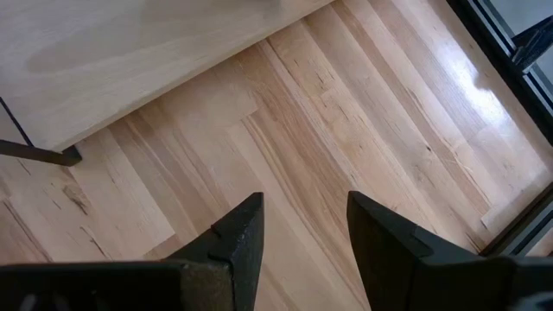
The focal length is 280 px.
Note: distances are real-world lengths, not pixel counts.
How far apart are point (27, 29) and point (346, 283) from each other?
34.2cm

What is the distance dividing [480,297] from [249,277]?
0.050 m

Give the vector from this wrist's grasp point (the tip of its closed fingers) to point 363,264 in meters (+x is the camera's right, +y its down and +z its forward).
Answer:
(0.016, 0.016, -0.019)

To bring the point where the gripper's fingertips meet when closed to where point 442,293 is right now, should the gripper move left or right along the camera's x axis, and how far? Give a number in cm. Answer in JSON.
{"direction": "right", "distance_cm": 2.1}

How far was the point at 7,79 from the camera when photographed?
0.204m

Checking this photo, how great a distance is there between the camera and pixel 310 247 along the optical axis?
270 mm

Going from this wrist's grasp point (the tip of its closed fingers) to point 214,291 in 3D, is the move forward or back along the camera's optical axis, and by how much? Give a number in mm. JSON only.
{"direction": "back", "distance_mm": 62}

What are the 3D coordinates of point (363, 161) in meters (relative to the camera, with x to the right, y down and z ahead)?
(0.086, 0.005, 0.294)

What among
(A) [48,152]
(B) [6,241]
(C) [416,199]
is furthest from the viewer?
(C) [416,199]

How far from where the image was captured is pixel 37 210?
23.2cm

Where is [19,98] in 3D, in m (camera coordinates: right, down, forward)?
(-0.191, -0.042, 0.203)

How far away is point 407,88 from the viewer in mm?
318

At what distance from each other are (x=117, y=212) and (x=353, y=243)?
0.224 metres

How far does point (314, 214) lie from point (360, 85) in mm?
149

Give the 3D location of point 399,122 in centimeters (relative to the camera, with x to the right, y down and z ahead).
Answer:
(13.0, -3.7, 30.9)

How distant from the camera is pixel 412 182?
0.985ft

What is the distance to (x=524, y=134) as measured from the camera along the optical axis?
1.106 feet

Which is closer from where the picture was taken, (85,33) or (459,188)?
(85,33)

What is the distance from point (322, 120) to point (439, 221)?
6.51 inches

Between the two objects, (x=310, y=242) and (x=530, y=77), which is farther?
(x=530, y=77)

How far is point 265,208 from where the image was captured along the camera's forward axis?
26.8 centimetres

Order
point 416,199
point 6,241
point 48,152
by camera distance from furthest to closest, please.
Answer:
point 416,199 > point 6,241 > point 48,152

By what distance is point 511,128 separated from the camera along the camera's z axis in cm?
33.5

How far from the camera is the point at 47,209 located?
234 millimetres

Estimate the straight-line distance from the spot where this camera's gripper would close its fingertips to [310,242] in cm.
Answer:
17.5

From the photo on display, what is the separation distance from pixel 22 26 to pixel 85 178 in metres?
0.125

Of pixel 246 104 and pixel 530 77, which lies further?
pixel 530 77
